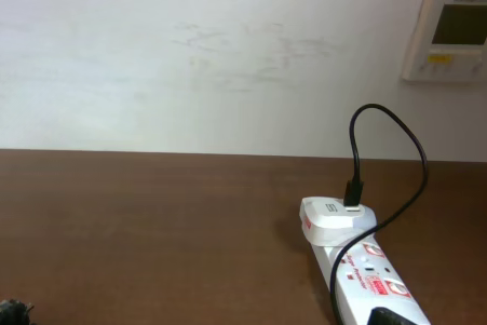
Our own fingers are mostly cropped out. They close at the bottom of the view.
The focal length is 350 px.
**Question:** Looking down from my wrist, is the charger located at [329, 221] off to my left? (Y/N)
**Answer:** N

**Question:** How much farther forward along the gripper's pointing direction is the black plug located at [353, 197] than the fingertips?
**Answer:** roughly 256 mm

**Question:** Would the hand remain short of the charger located at [329, 221] following a 100 mm forward move along its axis? (Y/N)
**Answer:** Y

**Question:** Looking at the image, is the black plug located at [353, 197] situated on the gripper's left or right?
**Answer:** right

